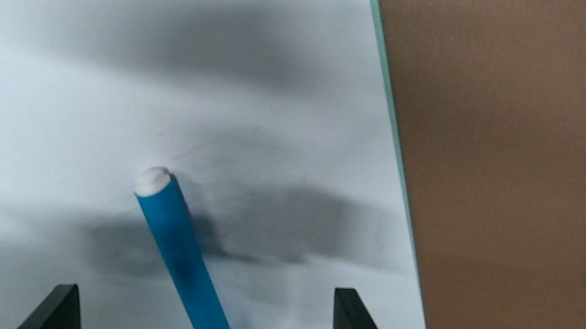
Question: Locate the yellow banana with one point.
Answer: I can't answer that: there isn't a yellow banana in the photo.

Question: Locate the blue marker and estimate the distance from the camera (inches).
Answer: (188, 279), 7.4 inches

